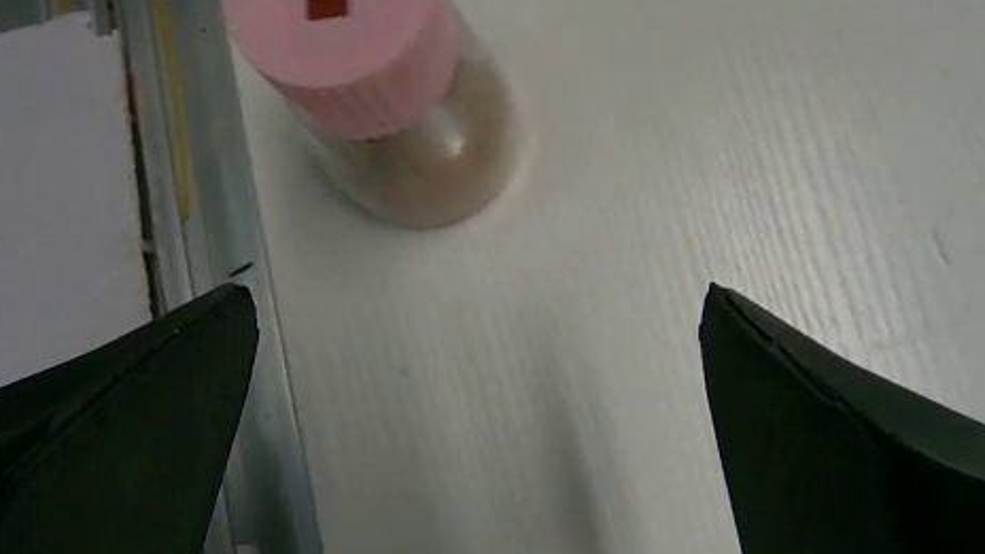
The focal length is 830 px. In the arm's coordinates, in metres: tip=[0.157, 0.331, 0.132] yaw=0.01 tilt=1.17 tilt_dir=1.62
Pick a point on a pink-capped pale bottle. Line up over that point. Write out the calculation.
Pink-capped pale bottle: at (344, 18)
Spot straight below the gripper: (527, 366)
Gap right in the image: about -0.030 m
Gap up in the image: about 0.063 m
Image right, in the arm's axes = (cos(yaw), sin(yaw)) = (cos(0.01), sin(0.01)) = (1.000, 0.010)
Image up, in the arm's axes = (-sin(yaw), cos(yaw)) = (-0.010, 1.000)
Move = gap right * image right + gap up * image up = -0.030 * (1.000, 0.010) + 0.063 * (-0.010, 1.000) = (-0.031, 0.063) m
Goal = tip + move = (0.157, 0.331) + (-0.031, 0.063) = (0.126, 0.394) m
Distance to move = sqrt((-0.031)^2 + 0.063^2) = 0.070 m
Lined up to begin with (within 0.02 m)? 0.070 >= 0.02, so no
